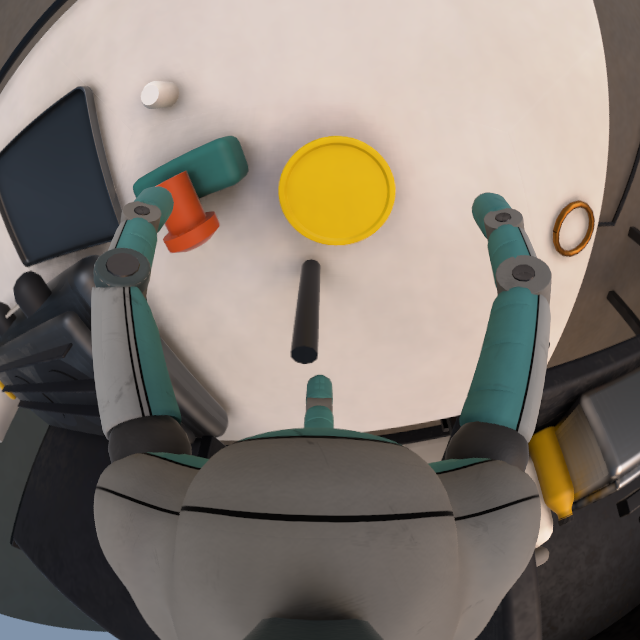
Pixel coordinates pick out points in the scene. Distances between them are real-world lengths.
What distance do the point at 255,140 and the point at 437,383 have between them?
0.466 metres

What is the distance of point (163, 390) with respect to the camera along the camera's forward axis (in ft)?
0.210

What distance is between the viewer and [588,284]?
1.149 m

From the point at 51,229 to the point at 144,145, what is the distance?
0.721 ft

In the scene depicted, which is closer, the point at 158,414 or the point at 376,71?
the point at 158,414

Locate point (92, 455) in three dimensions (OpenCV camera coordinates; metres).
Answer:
(-0.578, 0.345, 0.478)

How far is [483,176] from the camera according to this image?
0.751 feet

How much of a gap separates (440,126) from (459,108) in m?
0.029

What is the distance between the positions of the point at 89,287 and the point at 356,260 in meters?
0.329

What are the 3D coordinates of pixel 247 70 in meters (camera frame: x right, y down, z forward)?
(-0.064, -0.222, 0.170)

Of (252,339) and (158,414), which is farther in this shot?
(252,339)

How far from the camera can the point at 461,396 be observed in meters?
0.500

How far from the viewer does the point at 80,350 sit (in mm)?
278

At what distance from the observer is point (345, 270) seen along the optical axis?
1.036 feet

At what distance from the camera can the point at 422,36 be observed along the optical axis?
14.1cm

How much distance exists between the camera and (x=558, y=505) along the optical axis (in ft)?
1.389

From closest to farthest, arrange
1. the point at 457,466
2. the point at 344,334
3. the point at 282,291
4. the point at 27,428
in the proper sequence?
the point at 457,466 → the point at 282,291 → the point at 344,334 → the point at 27,428

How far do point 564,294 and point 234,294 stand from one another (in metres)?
0.500

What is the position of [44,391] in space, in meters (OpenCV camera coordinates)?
(-0.506, 0.131, 0.318)

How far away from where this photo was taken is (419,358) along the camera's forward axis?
1.373ft

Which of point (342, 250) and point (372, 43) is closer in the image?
point (372, 43)

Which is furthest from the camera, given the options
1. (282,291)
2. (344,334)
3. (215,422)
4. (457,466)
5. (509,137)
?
(215,422)

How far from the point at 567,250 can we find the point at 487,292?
0.466 ft
